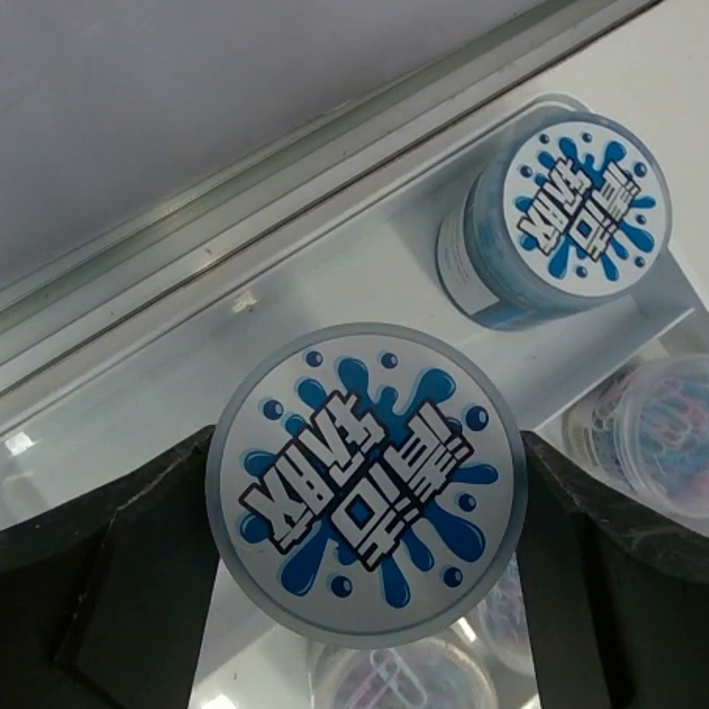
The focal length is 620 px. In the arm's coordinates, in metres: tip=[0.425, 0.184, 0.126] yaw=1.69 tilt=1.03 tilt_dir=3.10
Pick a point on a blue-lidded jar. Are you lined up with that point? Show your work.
Blue-lidded jar: at (367, 481)
Spot straight below the gripper: (370, 443)
Error right in the image ≈ -0.009 m
Error up in the image ≈ -0.007 m
Image right, in the arm's axes = (cos(yaw), sin(yaw)) = (cos(1.69), sin(1.69)) = (-0.119, 0.993)
Image up, in the arm's axes = (-sin(yaw), cos(yaw)) = (-0.993, -0.119)
Move = error right × image right + error up × image up = -0.009 × (-0.119, 0.993) + (-0.007) × (-0.993, -0.119) = (0.008, -0.008) m
Goal = tip + move = (0.425, 0.184) + (0.008, -0.008) = (0.433, 0.176) m
Length of the move = √(0.008² + (-0.008)²) = 0.011 m
Lined up (within 0.02 m)? 0.011 < 0.02, so yes
